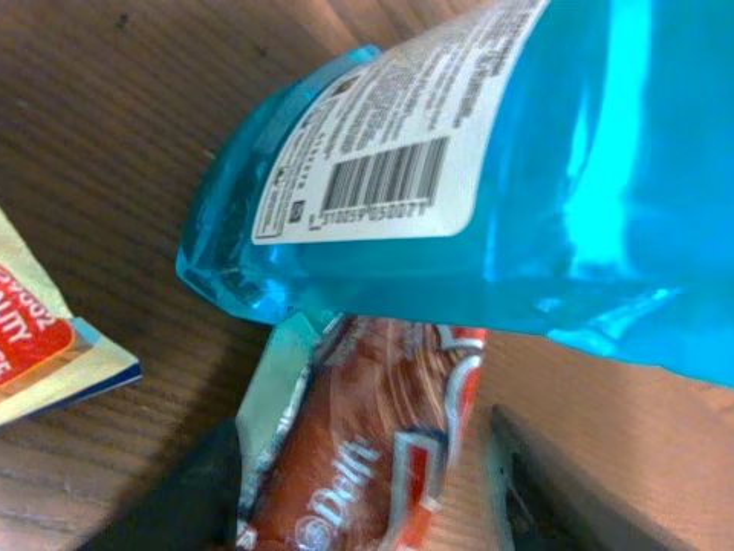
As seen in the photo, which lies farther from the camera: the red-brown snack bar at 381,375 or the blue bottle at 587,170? red-brown snack bar
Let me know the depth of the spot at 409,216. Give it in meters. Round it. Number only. 0.07
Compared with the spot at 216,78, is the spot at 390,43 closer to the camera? No
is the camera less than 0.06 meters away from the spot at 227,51 No
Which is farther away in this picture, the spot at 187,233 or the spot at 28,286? spot at 187,233
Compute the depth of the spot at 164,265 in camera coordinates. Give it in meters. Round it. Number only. 0.13
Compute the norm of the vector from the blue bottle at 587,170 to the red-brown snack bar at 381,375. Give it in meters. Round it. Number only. 0.07
